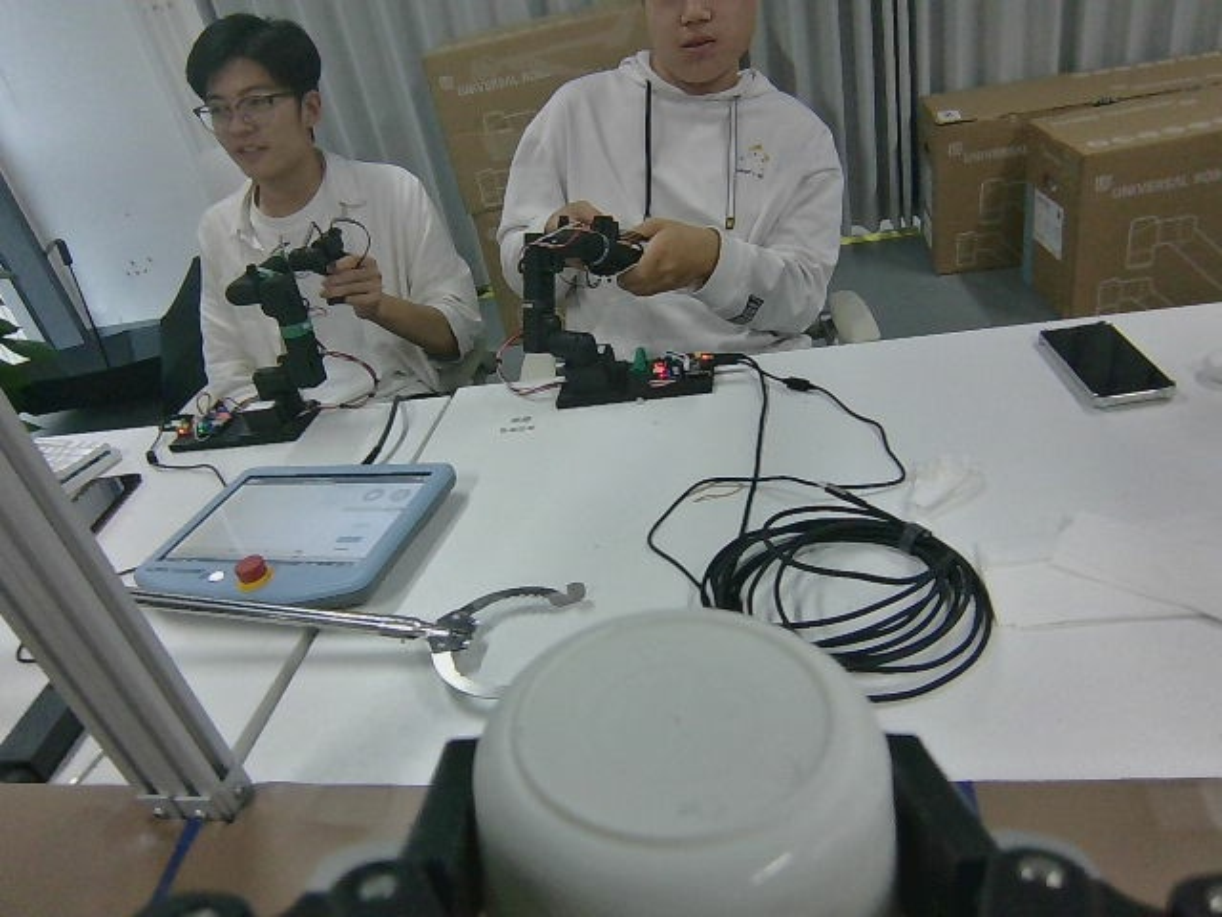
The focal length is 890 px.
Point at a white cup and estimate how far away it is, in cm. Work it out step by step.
Position in the image: (680, 763)
Endpoints: (476, 764), (888, 764)
Apparent size = 888 - 476 = 412 px
True size ~ 5.7 cm
Depth = focal length * true size / apparent size = 890 * 5.7 / 412 = 12.3 cm
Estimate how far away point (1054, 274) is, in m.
2.550
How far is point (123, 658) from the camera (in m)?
0.498
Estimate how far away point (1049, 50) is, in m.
2.915
